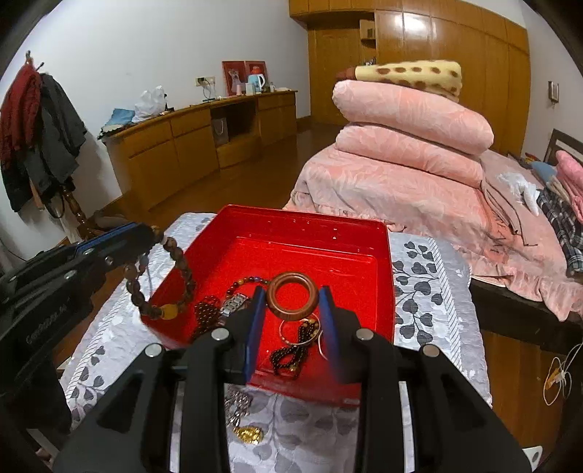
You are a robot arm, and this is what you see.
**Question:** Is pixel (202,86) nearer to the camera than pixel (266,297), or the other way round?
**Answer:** pixel (266,297)

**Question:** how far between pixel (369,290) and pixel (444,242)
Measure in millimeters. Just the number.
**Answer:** 201

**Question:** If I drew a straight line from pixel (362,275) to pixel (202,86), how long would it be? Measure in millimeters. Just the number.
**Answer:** 2344

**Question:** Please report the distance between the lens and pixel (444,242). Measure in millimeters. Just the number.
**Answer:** 349

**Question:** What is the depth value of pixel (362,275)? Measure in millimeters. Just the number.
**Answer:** 307

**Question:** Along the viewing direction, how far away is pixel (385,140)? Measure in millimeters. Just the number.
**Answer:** 723

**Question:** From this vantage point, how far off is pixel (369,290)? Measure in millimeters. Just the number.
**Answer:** 286

